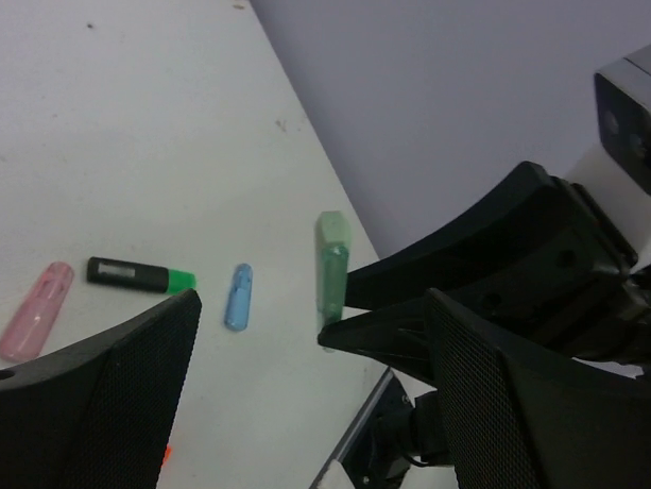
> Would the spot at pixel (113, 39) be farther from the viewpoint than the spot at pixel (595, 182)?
yep
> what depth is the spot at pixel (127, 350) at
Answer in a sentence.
It's roughly 9.7cm from the lens.
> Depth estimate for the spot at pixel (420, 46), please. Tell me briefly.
Depth: 69.9cm.
